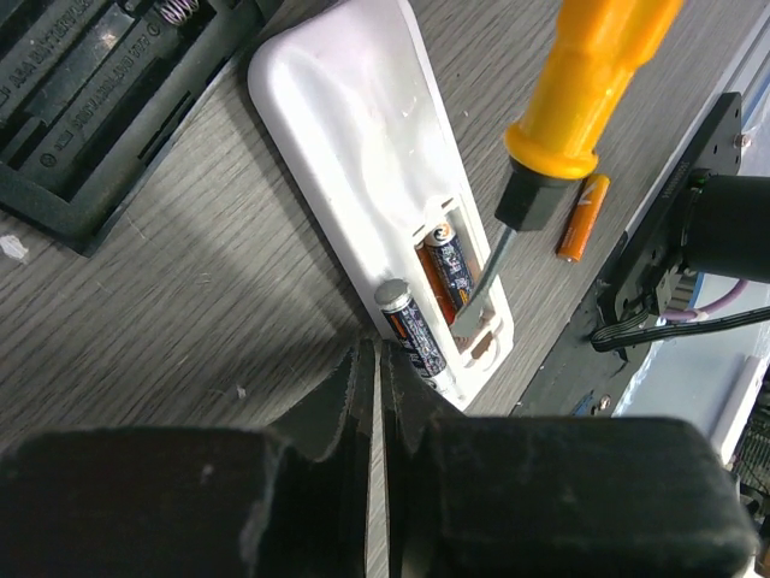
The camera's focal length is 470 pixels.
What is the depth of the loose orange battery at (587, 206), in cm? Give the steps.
Real size: about 4.4 cm
Edges: (566, 259), (600, 174)
Apparent size = sqrt((600 - 566)^2 + (259 - 174)^2) = 92 px
Depth = focal length * real size / apparent size = 470 * 4.4 / 92 = 22.5 cm
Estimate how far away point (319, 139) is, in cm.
10.7
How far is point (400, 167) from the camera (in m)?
0.124
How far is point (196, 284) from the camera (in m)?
0.114
